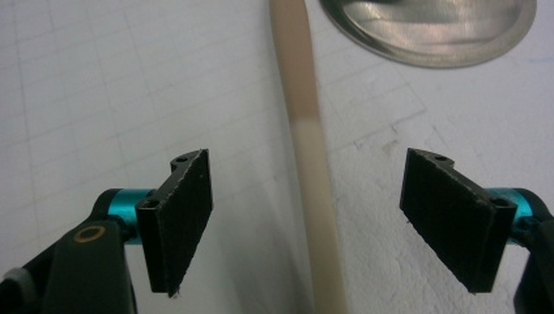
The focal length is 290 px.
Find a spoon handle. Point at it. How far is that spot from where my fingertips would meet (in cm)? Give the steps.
Where the fingertips would meet: pixel (299, 173), depth ≈ 11.2 cm
Spoon handle: pixel (289, 15), depth ≈ 17.9 cm
Ahead = object depth − fingertip depth = 17.9 − 11.2 = 6.7 cm
Right of the fingertips ≈ -0.1 cm
Down from the fingertips ≈ -9.6 cm
Distance = √(ahead² + right² + down²) = √(6.7² + (-0.1)² + (-9.6)²) = 11.7 cm
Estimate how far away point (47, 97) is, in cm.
17.2
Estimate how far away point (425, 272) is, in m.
0.129
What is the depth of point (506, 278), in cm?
12.7
